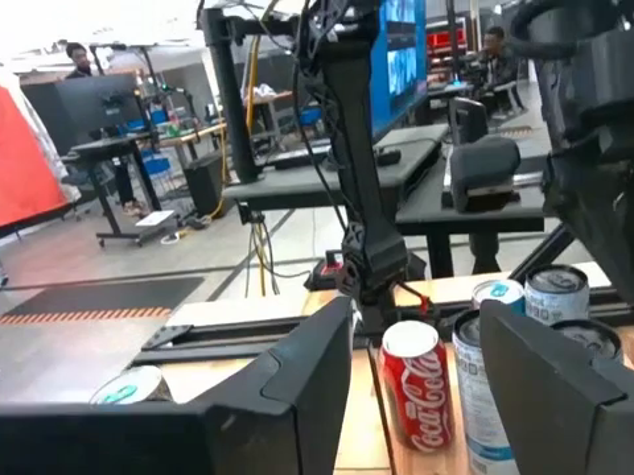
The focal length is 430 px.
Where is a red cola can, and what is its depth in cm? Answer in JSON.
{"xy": [411, 388], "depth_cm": 39.0}
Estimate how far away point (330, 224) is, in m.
3.447
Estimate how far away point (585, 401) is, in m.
0.061
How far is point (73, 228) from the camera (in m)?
4.767
